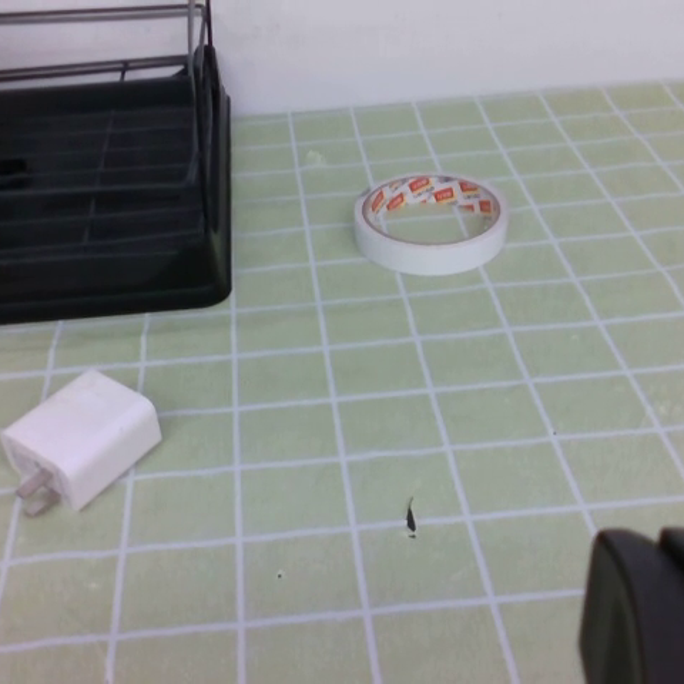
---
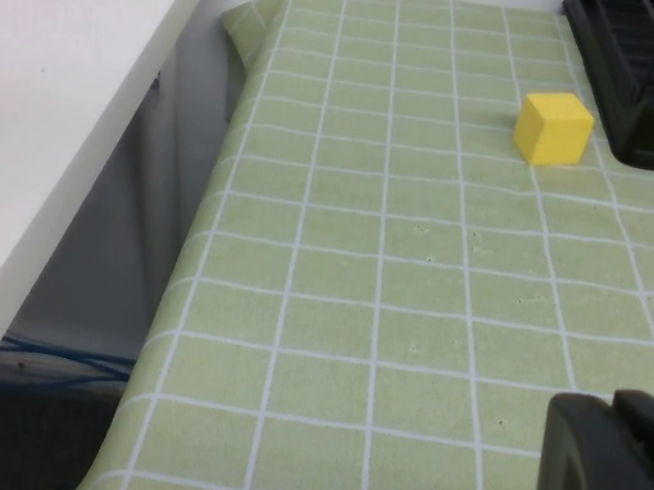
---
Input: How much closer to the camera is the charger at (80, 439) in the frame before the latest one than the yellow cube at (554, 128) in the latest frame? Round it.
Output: 15 cm
